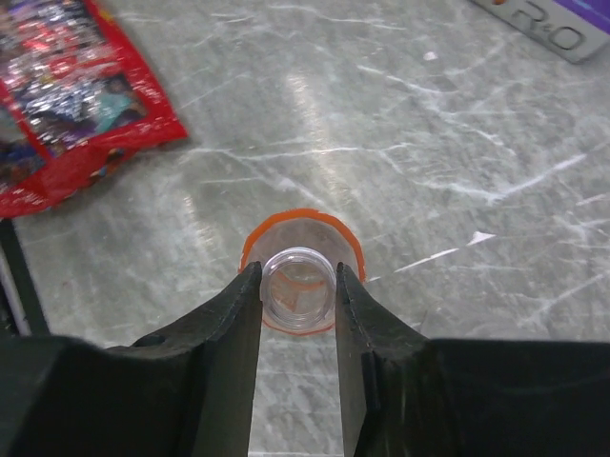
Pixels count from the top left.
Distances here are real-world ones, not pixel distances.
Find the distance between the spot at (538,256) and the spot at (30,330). 0.491 m.
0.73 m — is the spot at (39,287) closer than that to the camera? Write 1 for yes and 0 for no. 1
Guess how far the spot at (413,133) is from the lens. 0.351 m.
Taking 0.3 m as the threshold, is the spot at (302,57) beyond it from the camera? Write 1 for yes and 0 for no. 1
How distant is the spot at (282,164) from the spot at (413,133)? 0.126 m.
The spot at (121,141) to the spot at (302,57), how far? 0.180 m.
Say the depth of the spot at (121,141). 0.316 m.
